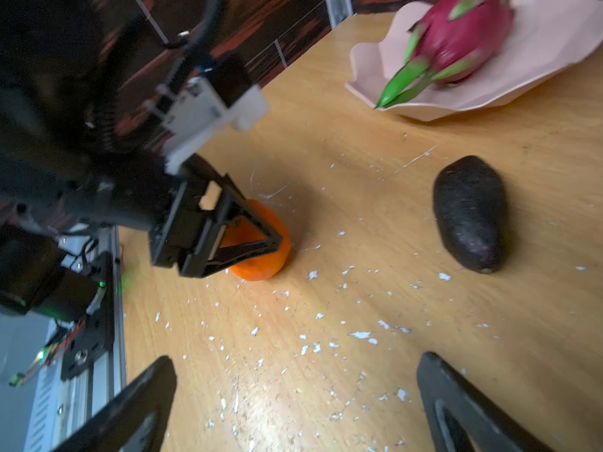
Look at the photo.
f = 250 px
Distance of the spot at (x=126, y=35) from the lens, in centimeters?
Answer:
10.6
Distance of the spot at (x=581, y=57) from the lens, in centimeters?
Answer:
22.4
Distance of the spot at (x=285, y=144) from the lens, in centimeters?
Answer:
41.9
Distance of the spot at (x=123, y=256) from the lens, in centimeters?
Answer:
42.7
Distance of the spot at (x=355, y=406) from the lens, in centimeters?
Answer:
18.8
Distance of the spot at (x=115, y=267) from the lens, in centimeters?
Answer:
41.4
